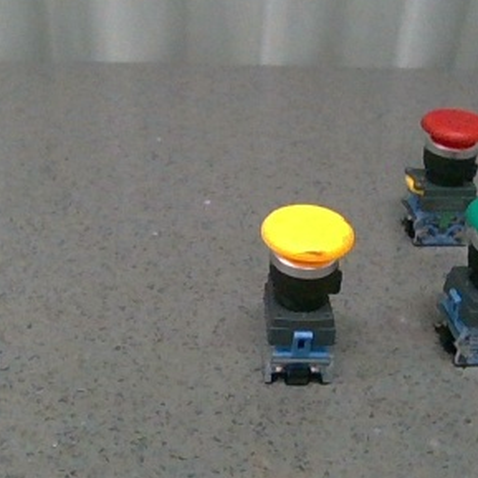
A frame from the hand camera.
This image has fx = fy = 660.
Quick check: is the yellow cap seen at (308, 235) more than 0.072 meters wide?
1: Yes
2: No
2: No
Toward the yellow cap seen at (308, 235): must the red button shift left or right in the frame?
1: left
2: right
1: left
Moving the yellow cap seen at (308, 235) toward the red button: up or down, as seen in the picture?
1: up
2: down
1: up
